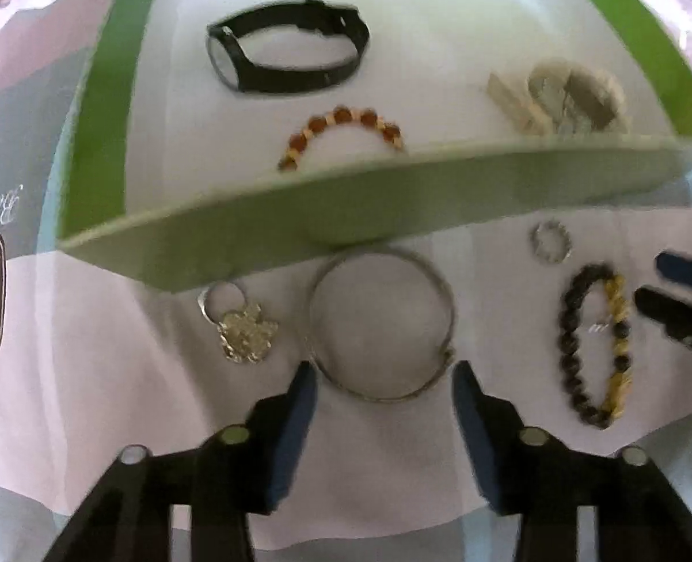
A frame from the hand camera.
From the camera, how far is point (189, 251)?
9.2 cm
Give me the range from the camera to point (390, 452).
12.7 cm
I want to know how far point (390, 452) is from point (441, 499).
3.2 cm
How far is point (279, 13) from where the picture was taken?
14.3 cm
